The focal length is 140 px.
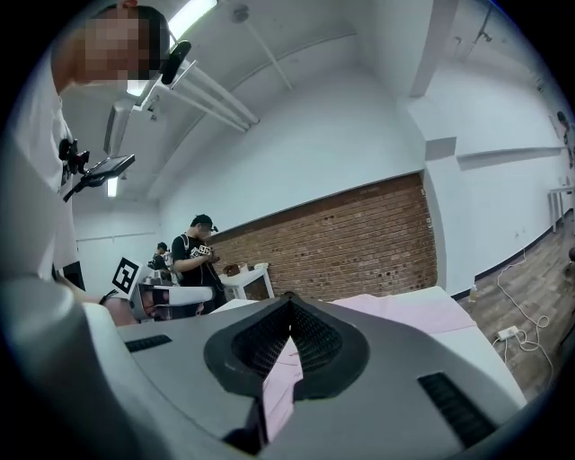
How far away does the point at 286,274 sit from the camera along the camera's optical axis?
1.769 meters

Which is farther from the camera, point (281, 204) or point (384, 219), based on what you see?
point (281, 204)

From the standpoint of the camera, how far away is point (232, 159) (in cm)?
180.4

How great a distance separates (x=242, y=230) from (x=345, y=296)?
1.701m

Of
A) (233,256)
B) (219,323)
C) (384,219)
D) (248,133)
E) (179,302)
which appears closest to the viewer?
(219,323)

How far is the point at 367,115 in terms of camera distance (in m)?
1.089

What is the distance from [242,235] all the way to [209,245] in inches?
35.68

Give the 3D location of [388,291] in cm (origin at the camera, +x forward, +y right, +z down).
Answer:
(128.3, 111.4, 67.4)

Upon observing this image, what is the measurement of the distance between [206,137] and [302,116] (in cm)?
169.8

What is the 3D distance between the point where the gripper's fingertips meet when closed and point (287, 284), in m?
1.788

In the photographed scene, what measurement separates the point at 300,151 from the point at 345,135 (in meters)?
0.527

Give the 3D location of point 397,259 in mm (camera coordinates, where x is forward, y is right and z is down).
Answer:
(1231, 1149, 288)

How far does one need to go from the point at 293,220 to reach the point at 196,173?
2.163 m

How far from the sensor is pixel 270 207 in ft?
5.362

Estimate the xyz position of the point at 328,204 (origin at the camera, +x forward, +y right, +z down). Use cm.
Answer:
(148.9, 42.4, -31.8)

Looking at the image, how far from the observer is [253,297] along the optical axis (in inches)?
80.16

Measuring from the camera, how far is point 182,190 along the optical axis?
2.435 metres

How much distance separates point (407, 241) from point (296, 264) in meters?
1.307

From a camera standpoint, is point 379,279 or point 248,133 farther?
point 248,133

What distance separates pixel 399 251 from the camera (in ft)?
4.003

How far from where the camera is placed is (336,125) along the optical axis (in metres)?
1.231

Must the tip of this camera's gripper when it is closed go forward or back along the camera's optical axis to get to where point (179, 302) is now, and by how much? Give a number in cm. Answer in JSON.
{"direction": "forward", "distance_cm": 7.1}

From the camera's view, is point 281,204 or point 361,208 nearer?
point 361,208

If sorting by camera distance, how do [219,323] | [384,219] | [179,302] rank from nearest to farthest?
[219,323] < [179,302] < [384,219]

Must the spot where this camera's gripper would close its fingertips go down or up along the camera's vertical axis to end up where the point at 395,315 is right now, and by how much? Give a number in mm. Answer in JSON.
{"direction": "down", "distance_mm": 236}

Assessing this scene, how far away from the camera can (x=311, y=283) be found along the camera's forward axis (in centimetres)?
164.2

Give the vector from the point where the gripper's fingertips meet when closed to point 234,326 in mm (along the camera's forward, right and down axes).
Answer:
(-46, -22, -3)
